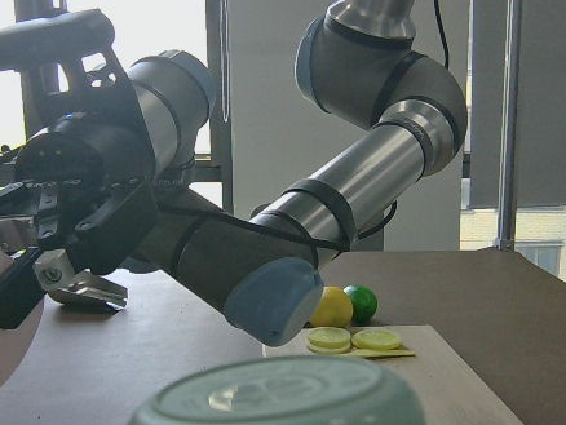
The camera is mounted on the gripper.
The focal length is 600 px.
Question: Let me know whether the spot at pixel <129, 402> is farther from the camera than 2 m. (yes/no)
Answer: no

Question: What is the Euclidean distance between the spot at pixel <129, 402> and the spot at pixel <53, 31>?
Answer: Best guess: 0.450 m.

Question: I'm trying to tell which is farther from the camera, the spot at pixel <551, 144> or the spot at pixel <53, 31>.
Answer: That's the spot at pixel <551, 144>.

Question: Distance from the spot at pixel <551, 144> to the spot at pixel <188, 82>?
Answer: 2.351 m

Question: Does the camera see the spot at pixel <119, 71> at a greater distance than the spot at pixel <188, 82>? (yes/no)
Answer: no

Question: I need the actual distance from the spot at pixel <442, 155> to the spot at pixel <58, 153>, not the on-screen one.
Answer: ~0.403 m

Question: what depth is the spot at pixel <442, 155> at
Answer: Roughly 0.619 m.

